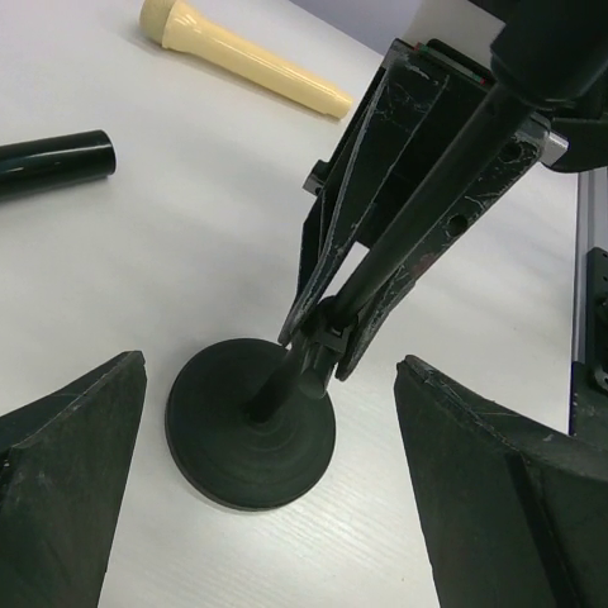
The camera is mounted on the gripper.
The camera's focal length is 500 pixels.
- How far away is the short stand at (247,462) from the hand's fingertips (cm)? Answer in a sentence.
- The Euclidean distance from the gripper fingertips to the short stand at (247,462) is 17.4 centimeters.
